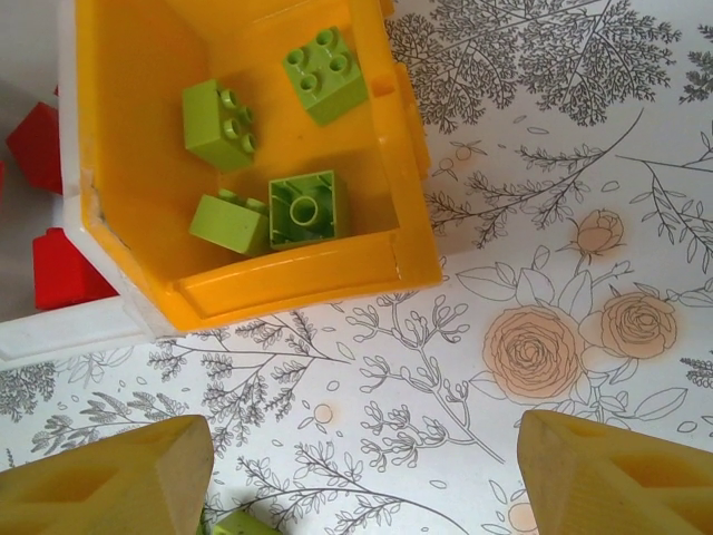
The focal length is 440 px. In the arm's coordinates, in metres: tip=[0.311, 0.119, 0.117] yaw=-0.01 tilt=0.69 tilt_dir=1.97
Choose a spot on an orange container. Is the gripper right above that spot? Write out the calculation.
Orange container: pixel (146, 57)
Spot straight below the gripper: (437, 389)
Gap right in the image ≈ -0.117 m
Gap up in the image ≈ 0.152 m
Image right, in the arm's axes = (cos(yaw), sin(yaw)) = (cos(-0.01), sin(-0.01)) = (1.000, -0.010)
Image up, in the arm's axes = (-sin(yaw), cos(yaw)) = (0.010, 1.000)
Move = gap right * image right + gap up * image up = -0.117 * (1.000, -0.010) + 0.152 * (0.010, 1.000) = (-0.115, 0.153) m
Target = tip + move = (0.311, 0.119) + (-0.115, 0.153) = (0.196, 0.272) m
Length of the move = sqrt((-0.115)^2 + 0.153^2) = 0.191 m
Lined up (within 0.02 m)? 0.191 >= 0.02, so no
